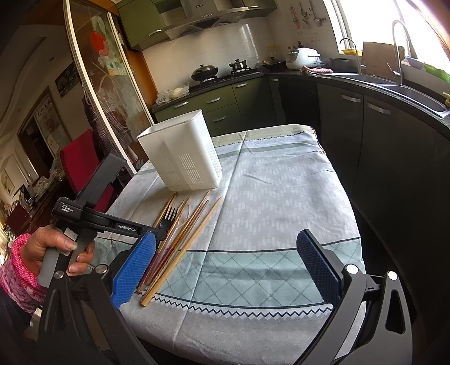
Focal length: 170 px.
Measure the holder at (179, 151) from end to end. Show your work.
Actual size ≈ 16.9 cm
Edges: (167, 119), (193, 190)
Apparent size = √((193 - 167)² + (190 - 119)²) = 76 px
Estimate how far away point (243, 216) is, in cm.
28.6
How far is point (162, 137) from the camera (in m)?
0.304
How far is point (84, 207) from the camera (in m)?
0.154
